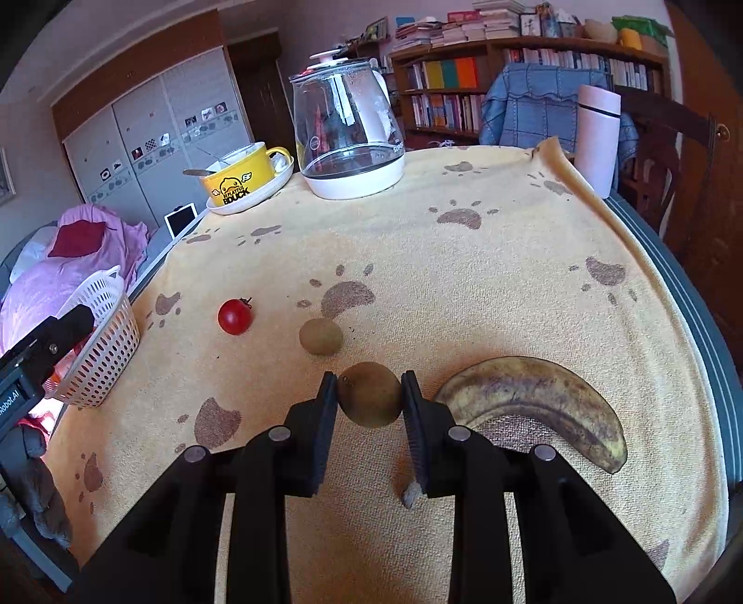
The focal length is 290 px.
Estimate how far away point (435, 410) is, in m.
0.09
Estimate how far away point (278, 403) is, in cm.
17.3
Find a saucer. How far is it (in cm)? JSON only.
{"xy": [263, 192], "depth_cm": 41.1}
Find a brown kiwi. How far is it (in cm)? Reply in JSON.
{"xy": [370, 394], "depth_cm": 10.8}
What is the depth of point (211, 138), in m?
2.60
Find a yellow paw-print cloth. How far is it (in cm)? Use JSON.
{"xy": [464, 279], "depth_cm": 21.5}
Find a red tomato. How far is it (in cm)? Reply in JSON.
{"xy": [235, 316], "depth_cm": 21.1}
